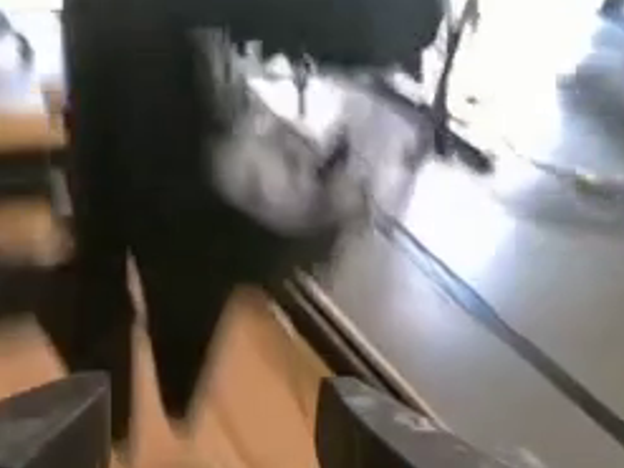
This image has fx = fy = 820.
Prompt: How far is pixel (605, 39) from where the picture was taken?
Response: Roughly 482.6 centimetres.

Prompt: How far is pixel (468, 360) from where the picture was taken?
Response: Roughly 212.1 centimetres.

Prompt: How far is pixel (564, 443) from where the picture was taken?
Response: Roughly 192.5 centimetres.

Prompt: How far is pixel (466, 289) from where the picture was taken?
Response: Roughly 239.9 centimetres.

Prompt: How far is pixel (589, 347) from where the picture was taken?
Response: Roughly 227.6 centimetres.

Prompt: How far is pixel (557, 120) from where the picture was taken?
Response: Roughly 368.2 centimetres.

